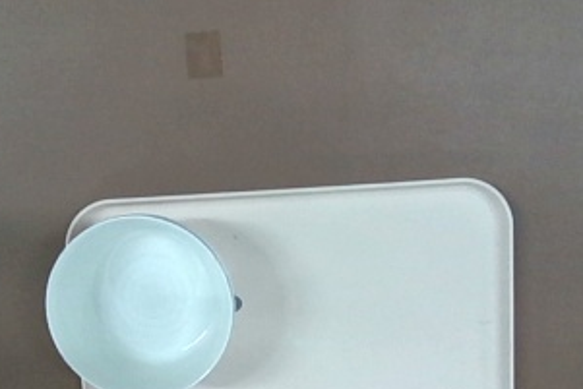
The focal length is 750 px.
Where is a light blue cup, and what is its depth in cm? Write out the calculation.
Position in the image: (140, 295)
Opposite edges: (47, 306), (233, 306)
Size in pixels = 233 - 47 = 186 px
True size ≈ 11.7 cm
Distance from the camera = focal length × true size / size in pixels = 750 × 11.7 / 186 = 47.2 cm
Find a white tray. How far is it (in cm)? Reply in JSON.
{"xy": [365, 374], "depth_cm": 53.7}
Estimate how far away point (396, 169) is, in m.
0.51
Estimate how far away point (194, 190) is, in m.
0.52
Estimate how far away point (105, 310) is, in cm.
51.4
